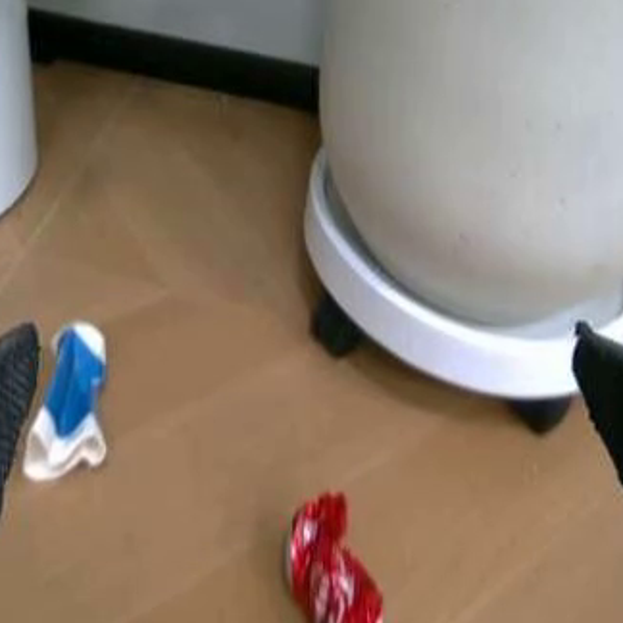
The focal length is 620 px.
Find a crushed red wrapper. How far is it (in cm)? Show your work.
Pixel: (335, 591)
Edges: (293, 591), (362, 565)
Size in the image = sqrt((362 - 293)**2 + (591 - 565)**2) = 74 px
True size ~ 5.8 cm
Depth = focal length * true size / size in the image = 620 * 5.8 / 74 = 48.6 cm
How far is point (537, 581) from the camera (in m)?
0.557
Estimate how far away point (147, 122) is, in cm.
101.1
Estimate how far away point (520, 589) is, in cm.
55.3
